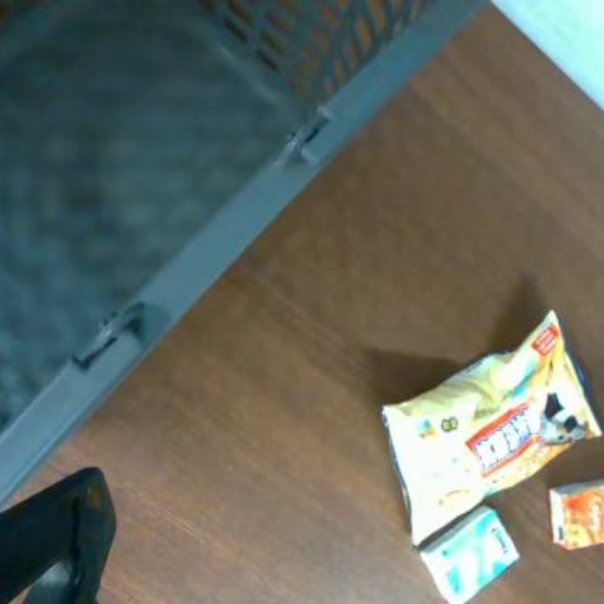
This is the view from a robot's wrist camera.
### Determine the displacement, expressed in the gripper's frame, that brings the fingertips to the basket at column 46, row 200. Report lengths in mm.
Shift 256mm left, 38mm down and 330mm forward.

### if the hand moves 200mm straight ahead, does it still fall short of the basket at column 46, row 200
Yes

